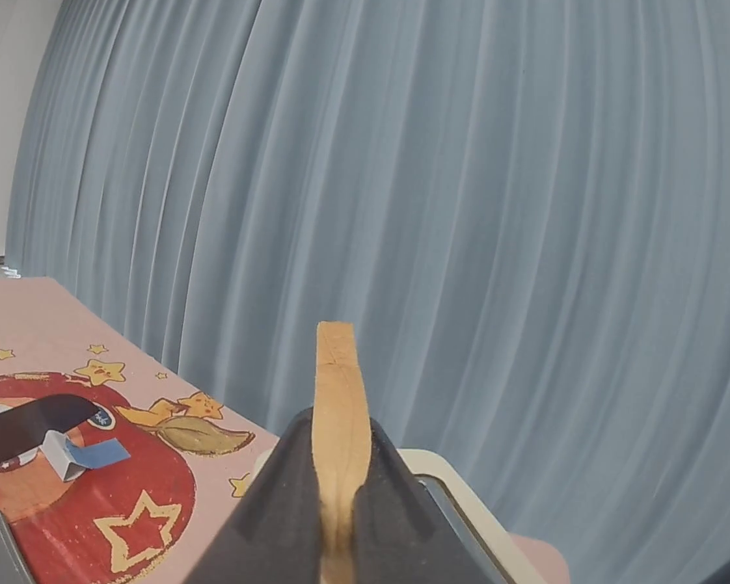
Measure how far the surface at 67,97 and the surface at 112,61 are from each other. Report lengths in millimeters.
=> 670 mm.
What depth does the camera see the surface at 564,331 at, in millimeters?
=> 778 mm.
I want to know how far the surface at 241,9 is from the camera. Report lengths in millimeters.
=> 966 mm.
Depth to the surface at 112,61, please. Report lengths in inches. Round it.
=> 52 in.
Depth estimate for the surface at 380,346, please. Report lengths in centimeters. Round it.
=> 89 cm.
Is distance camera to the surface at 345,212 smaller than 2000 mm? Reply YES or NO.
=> YES.
